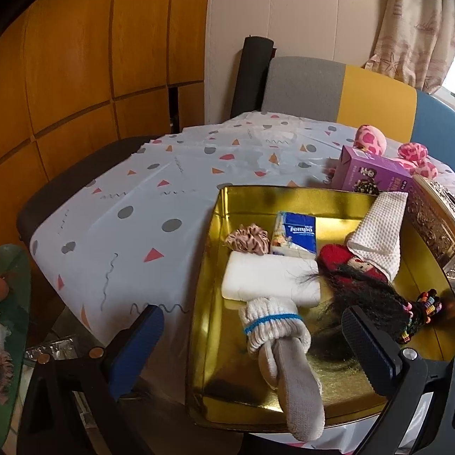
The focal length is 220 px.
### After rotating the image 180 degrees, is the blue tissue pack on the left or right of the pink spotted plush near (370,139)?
right

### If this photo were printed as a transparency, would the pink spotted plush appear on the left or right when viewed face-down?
left

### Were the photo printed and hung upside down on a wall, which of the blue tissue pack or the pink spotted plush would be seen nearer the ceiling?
the blue tissue pack

